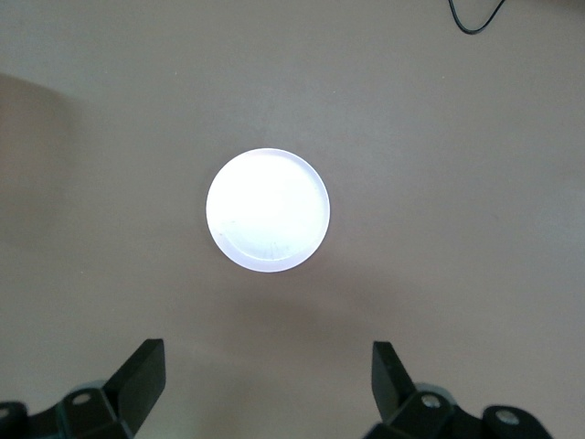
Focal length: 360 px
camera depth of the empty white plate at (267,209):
21.1 inches
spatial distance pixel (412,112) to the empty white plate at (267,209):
10.2 inches
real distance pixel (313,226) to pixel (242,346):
8.8 inches
